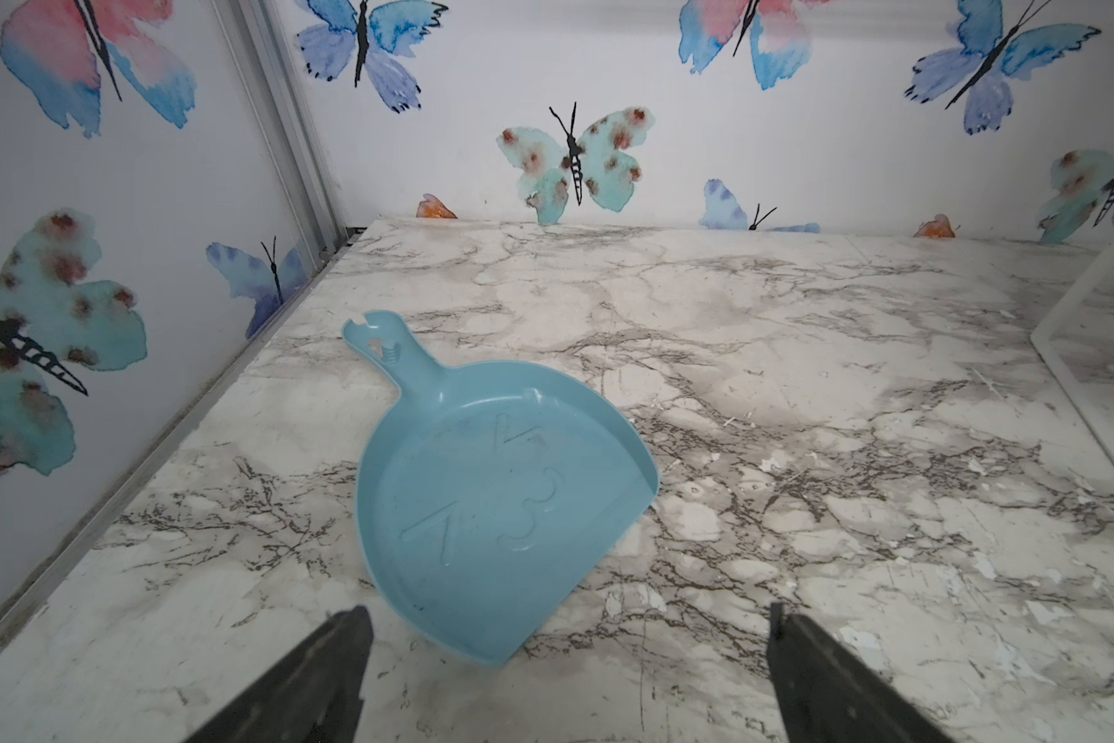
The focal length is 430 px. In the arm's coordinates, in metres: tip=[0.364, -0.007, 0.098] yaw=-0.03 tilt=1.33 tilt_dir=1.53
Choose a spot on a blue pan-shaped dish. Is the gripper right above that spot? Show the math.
Blue pan-shaped dish: pixel (507, 473)
Going straight down, the gripper lands at: (559, 739)
Error right in the picture: about -0.028 m
Error up in the picture: about 0.106 m
Picture right, in the arm's axes = (cos(yaw), sin(yaw)) = (cos(-0.03), sin(-0.03)) = (1.000, -0.030)
Picture up, in the arm's axes = (-sin(yaw), cos(yaw)) = (0.030, 1.000)
Move = error right * picture right + error up * picture up = -0.028 * (1.000, -0.030) + 0.106 * (0.030, 1.000) = (-0.025, 0.107) m
New position = tip + move = (0.364, -0.007) + (-0.025, 0.107) = (0.339, 0.100) m
Length of the move = sqrt((-0.025)^2 + 0.107^2) = 0.110 m
Lined up (within 0.02 m)? 0.110 >= 0.02, so no
